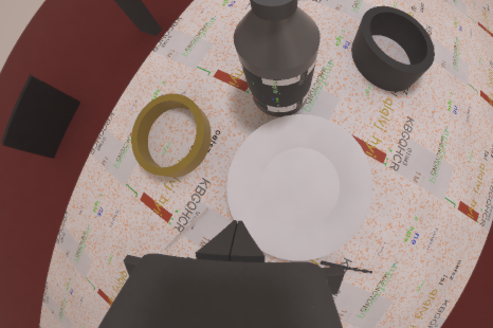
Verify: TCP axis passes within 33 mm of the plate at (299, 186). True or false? False.
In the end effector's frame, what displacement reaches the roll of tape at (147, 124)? 121 mm left, then 47 mm up, then 128 mm forward.
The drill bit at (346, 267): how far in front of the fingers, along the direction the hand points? 41 mm.
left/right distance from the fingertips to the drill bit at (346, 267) 107 mm right.
